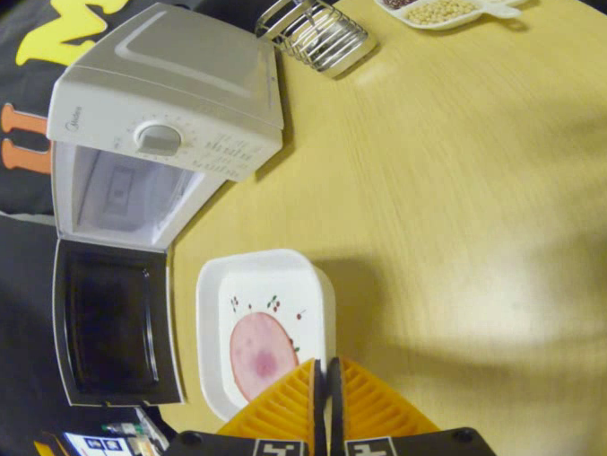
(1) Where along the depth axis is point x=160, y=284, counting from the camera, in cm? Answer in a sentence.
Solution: Along the camera's viewing axis, point x=160, y=284 is 53.9cm out.
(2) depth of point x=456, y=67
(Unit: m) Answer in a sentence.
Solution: The z-distance from the camera to point x=456, y=67 is 0.170m.
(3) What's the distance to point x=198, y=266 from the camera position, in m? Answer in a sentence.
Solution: The range from the camera to point x=198, y=266 is 0.445m.
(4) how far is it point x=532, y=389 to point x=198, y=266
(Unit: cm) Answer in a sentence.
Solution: The direct distance between point x=532, y=389 and point x=198, y=266 works out to 45.9cm.
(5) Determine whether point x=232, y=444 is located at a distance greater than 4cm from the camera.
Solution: yes
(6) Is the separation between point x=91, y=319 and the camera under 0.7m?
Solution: yes
